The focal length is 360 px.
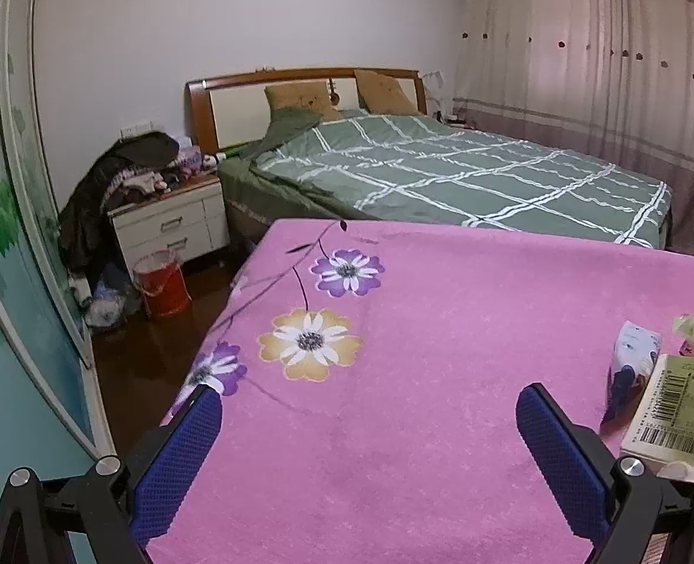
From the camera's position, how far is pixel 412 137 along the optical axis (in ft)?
6.70

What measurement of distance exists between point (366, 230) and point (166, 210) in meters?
1.46

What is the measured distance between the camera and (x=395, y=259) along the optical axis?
327mm

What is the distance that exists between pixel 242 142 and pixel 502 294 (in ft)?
6.55

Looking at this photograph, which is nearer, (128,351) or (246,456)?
(246,456)

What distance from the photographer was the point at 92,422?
3.001 feet

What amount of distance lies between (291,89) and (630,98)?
2470 mm

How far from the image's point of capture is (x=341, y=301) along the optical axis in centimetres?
28.8

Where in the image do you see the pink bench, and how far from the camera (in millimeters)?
[426,315], 267 millimeters

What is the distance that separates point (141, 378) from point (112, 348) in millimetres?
294

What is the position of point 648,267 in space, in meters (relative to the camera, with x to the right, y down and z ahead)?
(0.331, -0.019, 0.296)

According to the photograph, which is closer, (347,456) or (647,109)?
(347,456)

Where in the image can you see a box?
(678,415)

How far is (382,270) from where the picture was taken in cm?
31.6

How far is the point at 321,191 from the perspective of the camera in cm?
117.4

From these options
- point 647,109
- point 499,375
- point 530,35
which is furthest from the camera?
point 530,35

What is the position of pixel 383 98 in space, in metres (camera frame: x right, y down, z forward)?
(0.242, -1.280, 2.282)

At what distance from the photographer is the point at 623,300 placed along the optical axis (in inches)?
10.37

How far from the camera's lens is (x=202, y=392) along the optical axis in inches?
3.93

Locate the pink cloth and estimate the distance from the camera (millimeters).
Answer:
(396, 432), 185 millimeters
